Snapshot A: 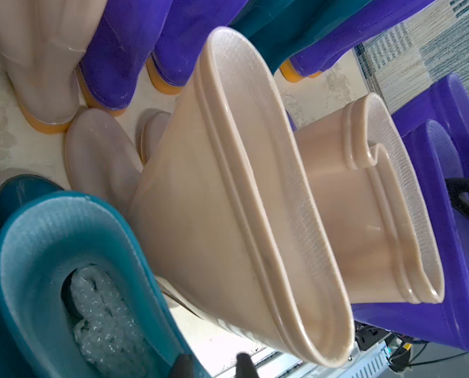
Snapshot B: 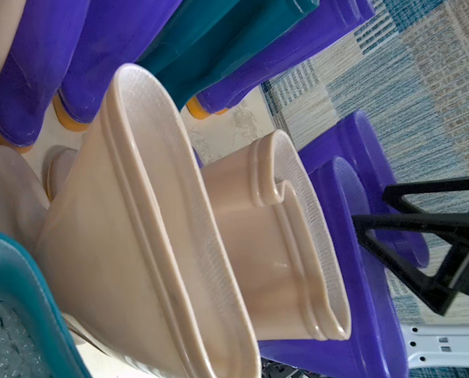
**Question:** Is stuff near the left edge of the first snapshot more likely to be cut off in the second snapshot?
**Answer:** yes

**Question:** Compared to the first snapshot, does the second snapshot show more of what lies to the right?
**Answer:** yes

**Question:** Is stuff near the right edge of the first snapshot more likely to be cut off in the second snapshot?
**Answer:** no

